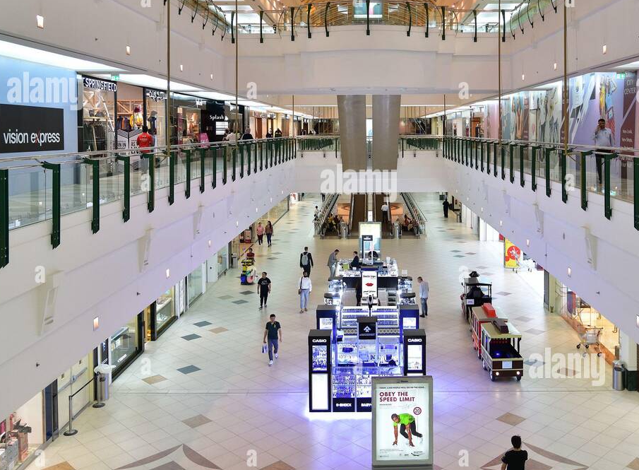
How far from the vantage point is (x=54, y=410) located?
581 inches

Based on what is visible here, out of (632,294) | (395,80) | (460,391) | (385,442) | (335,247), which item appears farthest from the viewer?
(335,247)

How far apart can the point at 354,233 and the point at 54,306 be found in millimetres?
37303

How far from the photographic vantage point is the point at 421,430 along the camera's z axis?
481 inches

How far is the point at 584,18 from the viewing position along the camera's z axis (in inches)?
616

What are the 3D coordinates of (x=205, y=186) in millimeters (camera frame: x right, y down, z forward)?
(-2804, -1188, 16806)

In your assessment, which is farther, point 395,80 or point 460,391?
point 395,80

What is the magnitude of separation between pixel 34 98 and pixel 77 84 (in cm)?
258

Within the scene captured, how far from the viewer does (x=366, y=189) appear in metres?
34.9

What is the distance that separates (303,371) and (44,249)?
11940 millimetres

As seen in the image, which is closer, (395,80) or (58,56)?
(58,56)

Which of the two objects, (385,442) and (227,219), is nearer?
(385,442)

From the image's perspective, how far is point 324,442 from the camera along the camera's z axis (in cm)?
1462

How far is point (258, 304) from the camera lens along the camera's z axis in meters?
26.8

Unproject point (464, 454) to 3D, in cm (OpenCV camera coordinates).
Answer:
(298, 448, 1383)

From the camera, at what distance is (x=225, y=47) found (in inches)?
928

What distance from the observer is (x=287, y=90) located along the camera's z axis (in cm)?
2248

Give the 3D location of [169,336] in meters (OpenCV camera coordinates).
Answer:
(-4.92, 3.32, 22.76)

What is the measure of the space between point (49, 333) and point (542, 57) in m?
15.9

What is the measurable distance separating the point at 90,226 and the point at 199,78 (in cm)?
1267

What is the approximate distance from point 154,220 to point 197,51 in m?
9.94

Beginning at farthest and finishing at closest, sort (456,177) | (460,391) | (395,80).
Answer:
(456,177), (395,80), (460,391)

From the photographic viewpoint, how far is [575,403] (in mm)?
16393
